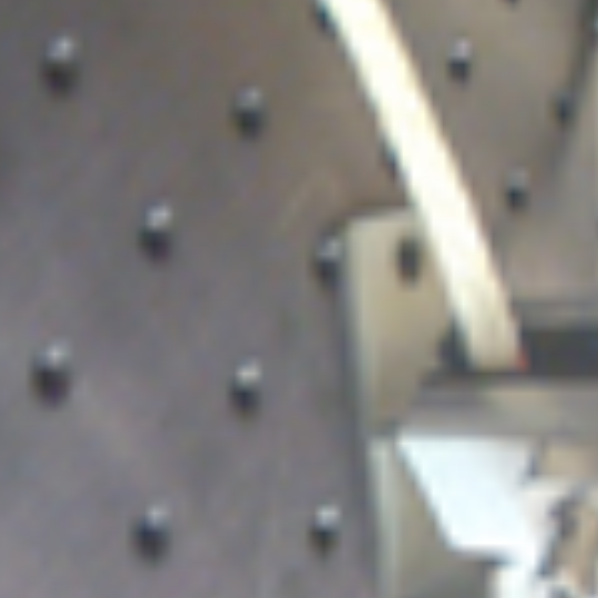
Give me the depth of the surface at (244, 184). roughly 0.17 metres
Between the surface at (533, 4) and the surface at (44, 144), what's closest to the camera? the surface at (44, 144)
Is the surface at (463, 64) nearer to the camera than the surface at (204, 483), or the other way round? the surface at (204, 483)
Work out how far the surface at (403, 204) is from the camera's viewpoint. roughly 0.20 metres
